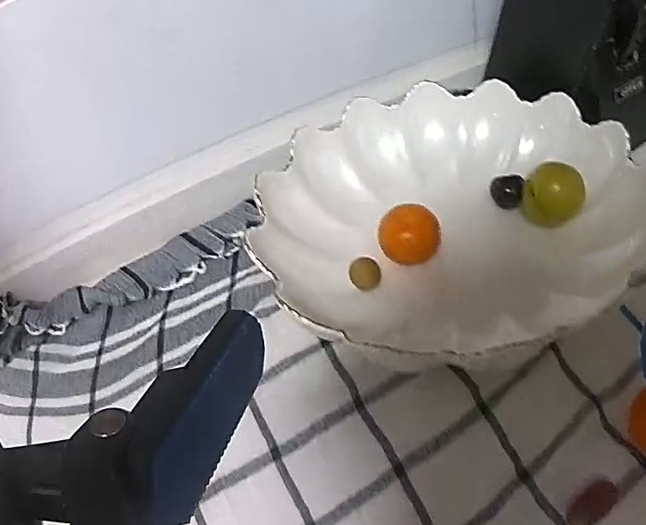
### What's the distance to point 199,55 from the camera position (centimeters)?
40.3 cm

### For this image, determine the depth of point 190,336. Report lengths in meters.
0.388 m

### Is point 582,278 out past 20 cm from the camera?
yes

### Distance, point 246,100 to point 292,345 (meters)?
0.218 m

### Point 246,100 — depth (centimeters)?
44.6 cm

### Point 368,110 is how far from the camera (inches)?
17.2 in

